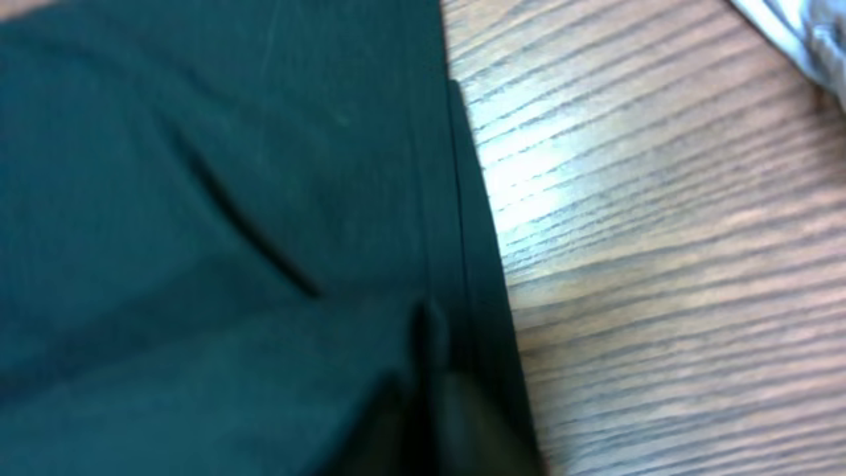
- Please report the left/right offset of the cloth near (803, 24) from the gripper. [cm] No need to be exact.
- 14cm to the right
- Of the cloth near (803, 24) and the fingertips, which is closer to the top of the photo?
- The cloth near (803, 24)
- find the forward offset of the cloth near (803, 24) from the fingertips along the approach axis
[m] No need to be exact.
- 0.10m
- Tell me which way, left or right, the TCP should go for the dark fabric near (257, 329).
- Left
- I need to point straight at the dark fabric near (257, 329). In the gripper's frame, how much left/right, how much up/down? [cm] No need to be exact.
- 8cm to the left, then 5cm down
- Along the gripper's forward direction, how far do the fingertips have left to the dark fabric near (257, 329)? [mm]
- 93mm
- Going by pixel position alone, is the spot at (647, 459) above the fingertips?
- No
